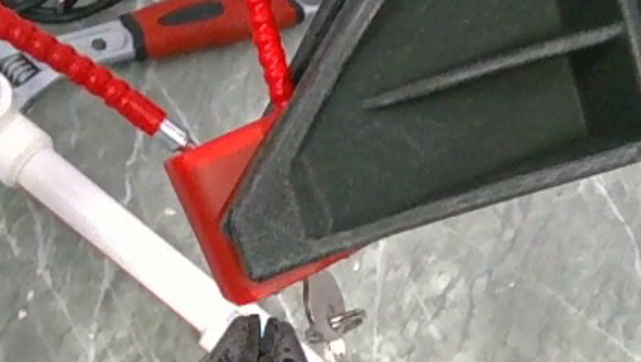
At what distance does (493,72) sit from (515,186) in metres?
0.02

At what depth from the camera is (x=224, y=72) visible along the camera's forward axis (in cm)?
47.8

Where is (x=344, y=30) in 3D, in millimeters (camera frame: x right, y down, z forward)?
(4, -26, 143)

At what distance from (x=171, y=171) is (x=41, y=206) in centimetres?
29.4

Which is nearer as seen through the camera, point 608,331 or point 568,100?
point 568,100

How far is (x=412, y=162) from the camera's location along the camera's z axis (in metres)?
0.15

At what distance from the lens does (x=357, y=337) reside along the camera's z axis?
1.414ft

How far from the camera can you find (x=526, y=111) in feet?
0.51

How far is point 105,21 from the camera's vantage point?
47.1 centimetres

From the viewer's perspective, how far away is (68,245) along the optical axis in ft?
1.34

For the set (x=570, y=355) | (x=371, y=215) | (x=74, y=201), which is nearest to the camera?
(x=371, y=215)

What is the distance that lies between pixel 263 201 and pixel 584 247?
397 millimetres

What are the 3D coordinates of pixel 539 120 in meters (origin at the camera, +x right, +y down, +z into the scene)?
(0.042, -0.011, 0.156)

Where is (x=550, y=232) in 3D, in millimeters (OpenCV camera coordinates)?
(141, 32, 493)

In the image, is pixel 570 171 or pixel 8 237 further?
pixel 8 237

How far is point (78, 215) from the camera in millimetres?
393

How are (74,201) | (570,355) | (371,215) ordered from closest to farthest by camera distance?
(371,215) < (74,201) < (570,355)

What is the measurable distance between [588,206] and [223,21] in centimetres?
25.5

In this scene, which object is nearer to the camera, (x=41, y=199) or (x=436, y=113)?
(x=436, y=113)

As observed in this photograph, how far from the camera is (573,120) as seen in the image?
15.8cm

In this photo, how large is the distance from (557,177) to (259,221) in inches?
2.17

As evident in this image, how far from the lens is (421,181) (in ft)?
0.49
